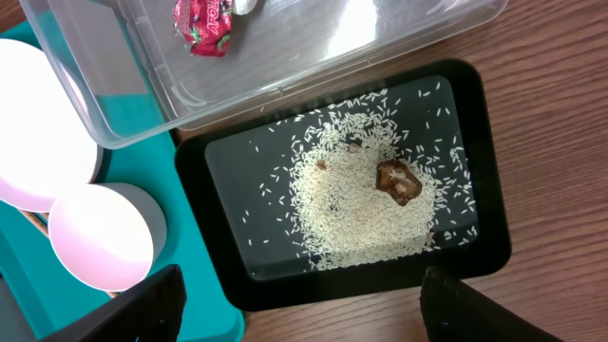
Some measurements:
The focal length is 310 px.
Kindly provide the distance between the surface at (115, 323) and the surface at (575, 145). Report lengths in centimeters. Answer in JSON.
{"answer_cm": 34.8}

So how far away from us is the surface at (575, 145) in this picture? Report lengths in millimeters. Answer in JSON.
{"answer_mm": 266}

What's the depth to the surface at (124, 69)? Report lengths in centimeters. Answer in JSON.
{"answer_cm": 26.9}

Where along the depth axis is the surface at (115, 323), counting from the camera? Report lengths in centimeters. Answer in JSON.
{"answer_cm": 6.2}

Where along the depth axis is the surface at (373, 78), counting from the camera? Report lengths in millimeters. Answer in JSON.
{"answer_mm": 279}

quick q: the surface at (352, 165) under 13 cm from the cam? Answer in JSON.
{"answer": false}

